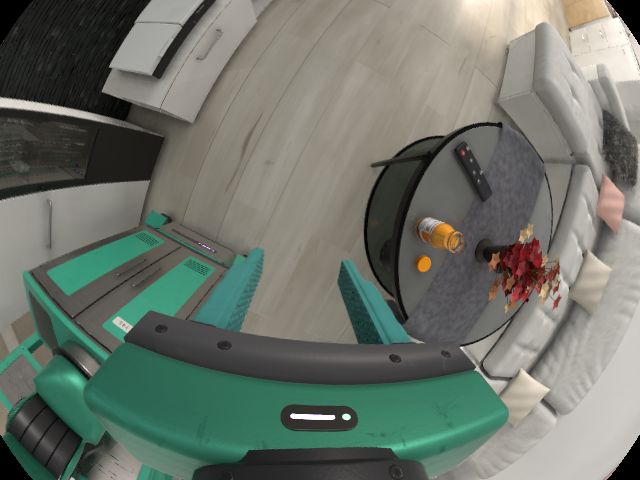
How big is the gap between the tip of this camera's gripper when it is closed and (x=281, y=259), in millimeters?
806

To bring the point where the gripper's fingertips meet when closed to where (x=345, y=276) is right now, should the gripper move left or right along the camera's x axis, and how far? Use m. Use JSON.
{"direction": "right", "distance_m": 0.038}

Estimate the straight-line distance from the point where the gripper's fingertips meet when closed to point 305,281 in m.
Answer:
0.842

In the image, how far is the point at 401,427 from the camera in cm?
4.1

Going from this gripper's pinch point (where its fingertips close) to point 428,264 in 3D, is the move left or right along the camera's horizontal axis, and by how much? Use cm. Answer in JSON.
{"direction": "right", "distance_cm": 28.9}

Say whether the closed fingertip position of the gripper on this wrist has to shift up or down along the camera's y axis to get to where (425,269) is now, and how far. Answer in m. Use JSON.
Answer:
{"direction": "down", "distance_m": 0.050}

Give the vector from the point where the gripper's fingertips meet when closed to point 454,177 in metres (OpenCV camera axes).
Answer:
(0.354, -0.181, 0.276)

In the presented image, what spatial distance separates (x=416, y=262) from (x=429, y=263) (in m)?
0.035

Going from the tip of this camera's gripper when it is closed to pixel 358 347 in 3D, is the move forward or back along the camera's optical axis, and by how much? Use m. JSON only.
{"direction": "back", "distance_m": 0.132}

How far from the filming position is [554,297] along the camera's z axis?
687mm

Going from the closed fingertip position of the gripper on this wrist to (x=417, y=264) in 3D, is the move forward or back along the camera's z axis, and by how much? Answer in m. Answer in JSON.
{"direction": "forward", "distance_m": 0.312}

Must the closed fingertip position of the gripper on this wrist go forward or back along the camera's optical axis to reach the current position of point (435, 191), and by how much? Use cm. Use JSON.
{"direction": "forward", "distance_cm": 28.2}

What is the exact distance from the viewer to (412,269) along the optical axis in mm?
535

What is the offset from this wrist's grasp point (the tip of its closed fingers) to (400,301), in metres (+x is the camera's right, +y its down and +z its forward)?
(0.230, 0.138, 0.350)

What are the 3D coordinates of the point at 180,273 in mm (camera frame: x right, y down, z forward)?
(-395, 95, 551)

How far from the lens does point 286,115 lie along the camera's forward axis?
2.750 feet

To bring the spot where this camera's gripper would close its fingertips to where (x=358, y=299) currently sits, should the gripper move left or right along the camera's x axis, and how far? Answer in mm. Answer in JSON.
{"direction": "right", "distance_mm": 42}

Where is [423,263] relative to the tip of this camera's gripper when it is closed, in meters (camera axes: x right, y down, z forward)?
(0.273, 0.034, 0.310)

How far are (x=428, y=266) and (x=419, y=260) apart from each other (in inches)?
1.31

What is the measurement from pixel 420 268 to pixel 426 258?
29 millimetres
